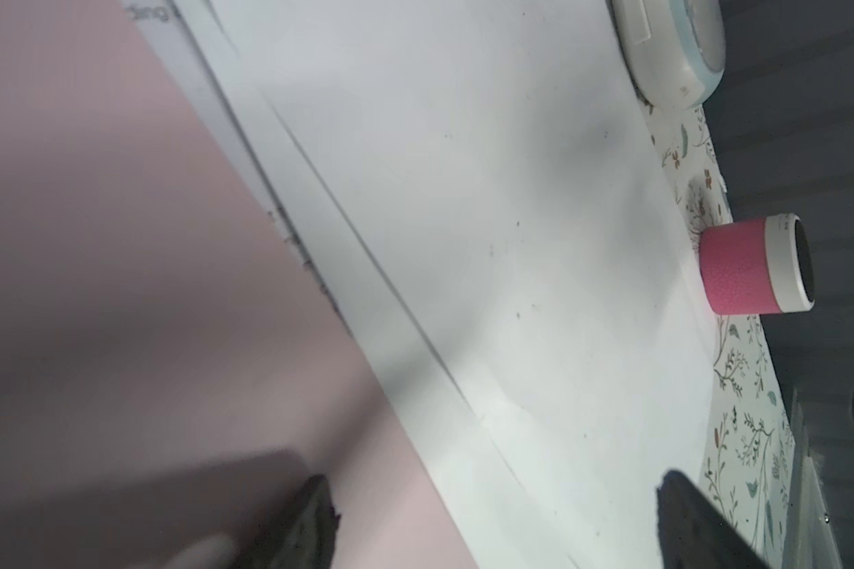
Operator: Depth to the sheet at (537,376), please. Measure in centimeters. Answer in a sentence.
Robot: The depth is 16.5 cm.
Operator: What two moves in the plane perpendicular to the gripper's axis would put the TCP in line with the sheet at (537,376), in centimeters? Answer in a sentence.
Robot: Go 1.7 cm right and 2.8 cm down.
